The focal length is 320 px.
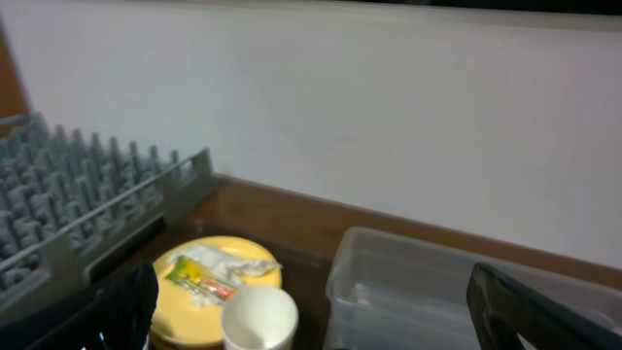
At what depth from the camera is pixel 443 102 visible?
52.5 cm

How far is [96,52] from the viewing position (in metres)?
0.73

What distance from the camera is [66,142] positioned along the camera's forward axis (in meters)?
0.73

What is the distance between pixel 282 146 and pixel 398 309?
1.250ft

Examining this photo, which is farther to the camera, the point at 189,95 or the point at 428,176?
the point at 189,95

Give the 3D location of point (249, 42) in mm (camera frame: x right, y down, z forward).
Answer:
(-112, -250, 600)

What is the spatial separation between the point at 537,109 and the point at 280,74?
435 mm

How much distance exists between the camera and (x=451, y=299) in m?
0.43

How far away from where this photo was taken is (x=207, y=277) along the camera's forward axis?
433mm

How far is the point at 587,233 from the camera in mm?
529

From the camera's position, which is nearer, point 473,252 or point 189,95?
point 473,252

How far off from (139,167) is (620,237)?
35.43 inches

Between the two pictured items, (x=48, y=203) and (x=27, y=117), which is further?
(x=27, y=117)

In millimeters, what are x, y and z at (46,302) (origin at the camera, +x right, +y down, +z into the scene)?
(-310, 153, 370)

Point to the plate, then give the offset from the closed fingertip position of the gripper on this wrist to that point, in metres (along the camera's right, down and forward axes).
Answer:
[187,321], offset (-0.149, 0.148, 0.292)

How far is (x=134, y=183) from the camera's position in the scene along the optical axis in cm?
65.5

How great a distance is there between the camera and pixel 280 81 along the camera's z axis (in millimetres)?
609

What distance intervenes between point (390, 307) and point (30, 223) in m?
0.57

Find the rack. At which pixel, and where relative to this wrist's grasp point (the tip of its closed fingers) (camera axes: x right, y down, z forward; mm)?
(87,194), offset (-414, 5, 494)
